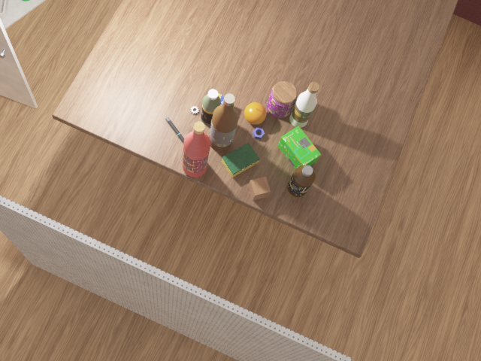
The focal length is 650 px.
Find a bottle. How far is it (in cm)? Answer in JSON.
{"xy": [210, 106], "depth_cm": 193.7}
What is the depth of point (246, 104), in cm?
209.7
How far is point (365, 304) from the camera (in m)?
2.65
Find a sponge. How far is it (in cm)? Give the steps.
Position in the image: (240, 159)
Opposite edges: (225, 168), (254, 152)
Span in the image = √((254 - 225)² + (168 - 152)²) = 33 px
True span ≈ 10.5 cm
Distance = focal length × true span / span in the image = 650 × 10.5 / 33 = 206.8 cm
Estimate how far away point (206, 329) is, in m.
2.10
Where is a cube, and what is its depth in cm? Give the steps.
Position in the image: (259, 188)
Opposite edges: (249, 190), (268, 186)
Span in the image = √((268 - 249)² + (190 - 186)²) = 19 px
True span ≈ 5.9 cm
Distance = focal length × true span / span in the image = 650 × 5.9 / 19 = 201.8 cm
